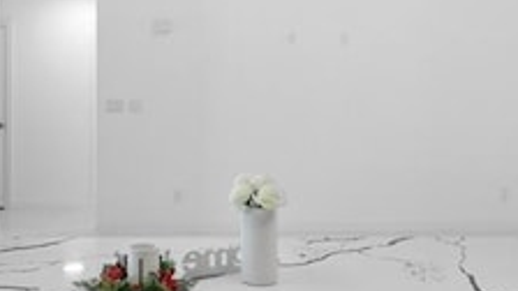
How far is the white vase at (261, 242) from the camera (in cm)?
196.0
